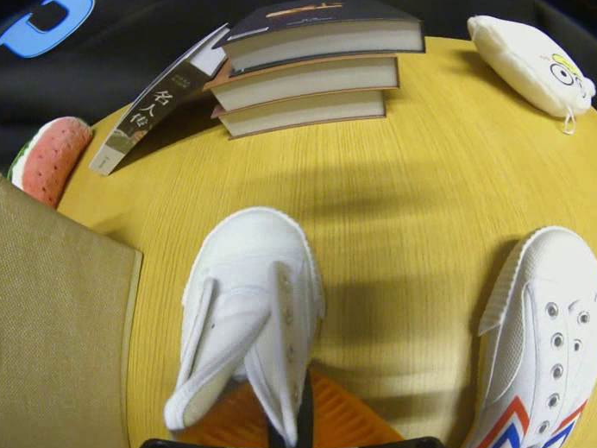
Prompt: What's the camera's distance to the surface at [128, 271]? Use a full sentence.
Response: Seen from the camera, the surface at [128, 271] lies at a depth of 22.9 cm.

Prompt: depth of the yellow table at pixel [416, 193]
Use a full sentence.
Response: In camera coordinates, the yellow table at pixel [416, 193] has a depth of 20.2 cm.

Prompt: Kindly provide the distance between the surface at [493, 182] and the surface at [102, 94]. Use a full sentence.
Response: Between the surface at [493, 182] and the surface at [102, 94], the distance is 82.3 cm.

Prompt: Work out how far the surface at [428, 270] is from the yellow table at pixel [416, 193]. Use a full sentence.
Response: Taking depth into account, the surface at [428, 270] and the yellow table at pixel [416, 193] are 7.0 cm apart.

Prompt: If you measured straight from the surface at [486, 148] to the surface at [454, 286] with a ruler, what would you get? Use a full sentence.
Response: The surface at [454, 286] lies at a distance from the surface at [486, 148] of about 15.2 cm.

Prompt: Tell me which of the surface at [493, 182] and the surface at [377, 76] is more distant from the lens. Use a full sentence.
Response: Comparing how far the surface at [493, 182] and the surface at [377, 76] are from the camera, the farther is the surface at [377, 76].

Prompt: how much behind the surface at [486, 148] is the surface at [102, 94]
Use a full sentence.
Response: Subtracting the depth of the surface at [486, 148] from that of the surface at [102, 94] gives 32.2 cm.

